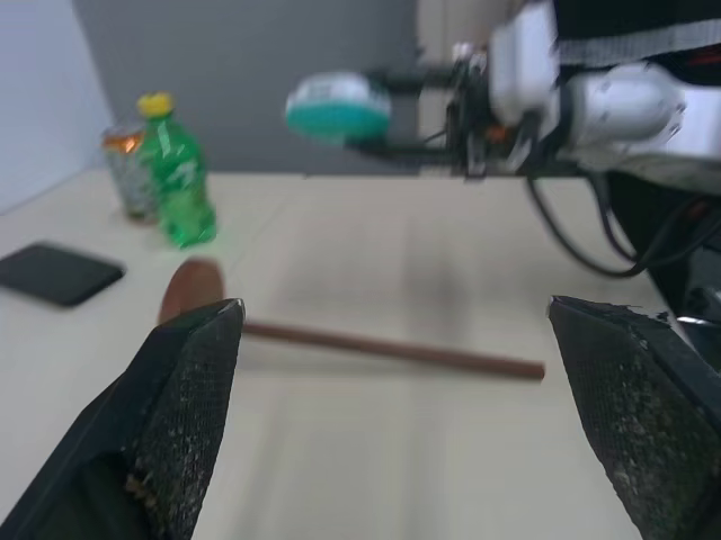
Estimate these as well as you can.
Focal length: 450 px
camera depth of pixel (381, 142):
27 centimeters
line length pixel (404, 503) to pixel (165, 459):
22 centimeters
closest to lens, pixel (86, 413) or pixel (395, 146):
pixel (86, 413)
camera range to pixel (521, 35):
23 centimeters
